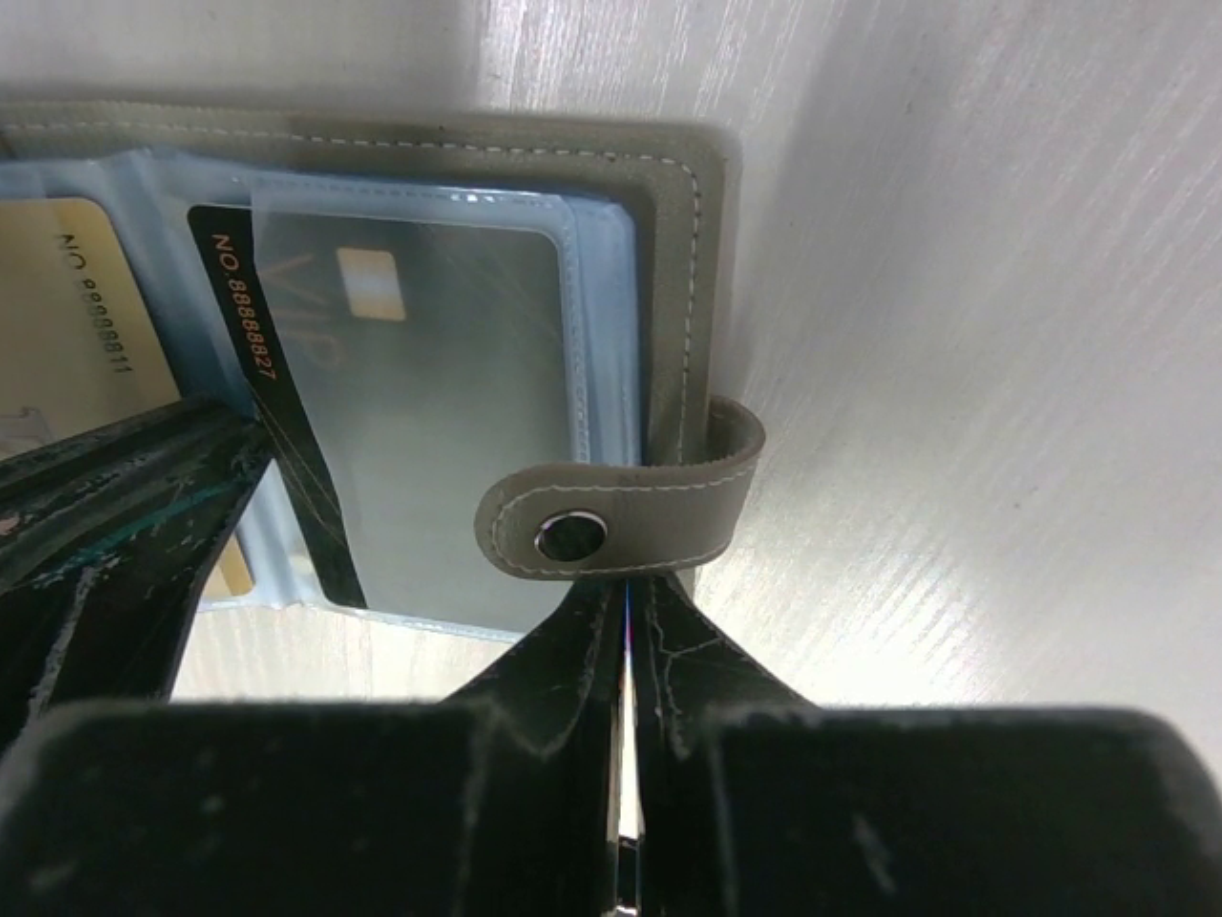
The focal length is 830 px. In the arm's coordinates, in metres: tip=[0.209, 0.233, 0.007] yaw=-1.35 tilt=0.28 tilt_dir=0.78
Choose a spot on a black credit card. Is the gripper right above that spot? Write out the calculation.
Black credit card: pixel (218, 224)
Where the gripper would land: (629, 534)
Offset right in the image ≈ -0.056 m
Offset up in the image ≈ 0.062 m
Image right, in the arm's axes = (cos(yaw), sin(yaw)) = (cos(-1.35), sin(-1.35)) = (0.219, -0.976)
Image up, in the arm's axes = (-sin(yaw), cos(yaw)) = (0.976, 0.219)
Move = offset right * image right + offset up * image up = -0.056 * (0.219, -0.976) + 0.062 * (0.976, 0.219) = (0.048, 0.068) m
New position = tip + move = (0.209, 0.233) + (0.048, 0.068) = (0.257, 0.301) m
Distance to move = sqrt(0.048^2 + 0.068^2) = 0.083 m
Lined up (within 0.02 m)? 0.083 >= 0.02, so no
